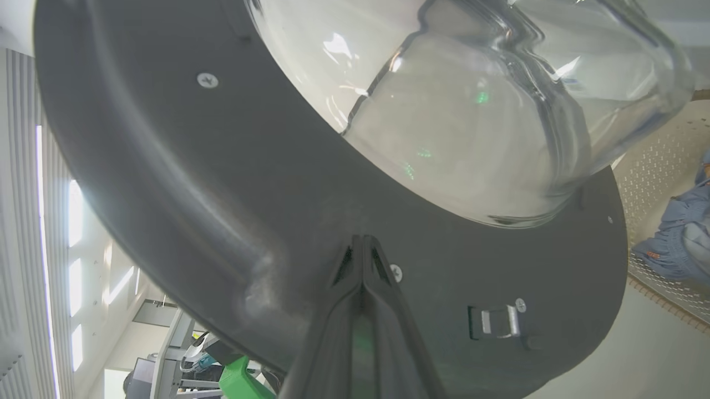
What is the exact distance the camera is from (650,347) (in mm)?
382

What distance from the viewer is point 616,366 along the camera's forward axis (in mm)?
413

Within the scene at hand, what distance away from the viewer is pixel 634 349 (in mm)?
399

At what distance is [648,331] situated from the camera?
0.391 m

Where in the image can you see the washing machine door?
(222, 210)

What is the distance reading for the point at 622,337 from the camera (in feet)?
1.377
